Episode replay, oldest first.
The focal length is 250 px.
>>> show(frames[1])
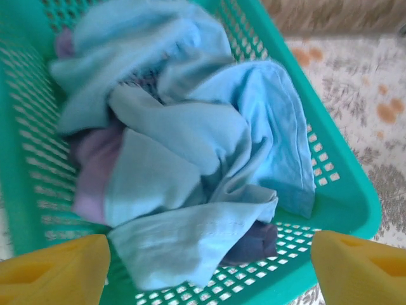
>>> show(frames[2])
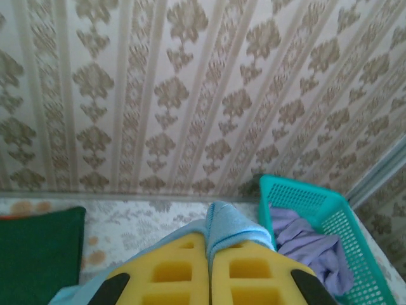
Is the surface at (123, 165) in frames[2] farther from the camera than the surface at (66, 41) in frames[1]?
yes
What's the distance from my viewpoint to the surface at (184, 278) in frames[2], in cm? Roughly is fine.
7 cm
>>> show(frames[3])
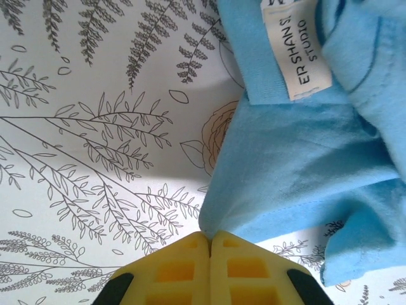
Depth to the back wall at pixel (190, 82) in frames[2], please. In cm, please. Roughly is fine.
47 cm
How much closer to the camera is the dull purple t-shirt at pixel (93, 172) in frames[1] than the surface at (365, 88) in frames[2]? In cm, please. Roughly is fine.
37 cm
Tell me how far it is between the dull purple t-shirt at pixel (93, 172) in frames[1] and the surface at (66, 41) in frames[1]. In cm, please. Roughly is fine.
16 cm
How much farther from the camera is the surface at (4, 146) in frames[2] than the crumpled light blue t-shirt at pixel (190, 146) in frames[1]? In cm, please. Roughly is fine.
30 cm
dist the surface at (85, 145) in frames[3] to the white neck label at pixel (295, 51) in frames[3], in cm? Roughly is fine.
9 cm
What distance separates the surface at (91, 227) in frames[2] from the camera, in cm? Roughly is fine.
54 cm
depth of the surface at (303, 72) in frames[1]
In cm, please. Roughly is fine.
25 cm
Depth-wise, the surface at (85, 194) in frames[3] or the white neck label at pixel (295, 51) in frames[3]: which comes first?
the white neck label at pixel (295, 51) in frames[3]
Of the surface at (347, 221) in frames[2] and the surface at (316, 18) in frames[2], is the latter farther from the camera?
no
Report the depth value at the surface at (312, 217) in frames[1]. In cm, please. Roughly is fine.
25 cm
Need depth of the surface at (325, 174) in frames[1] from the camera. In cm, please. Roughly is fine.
24 cm
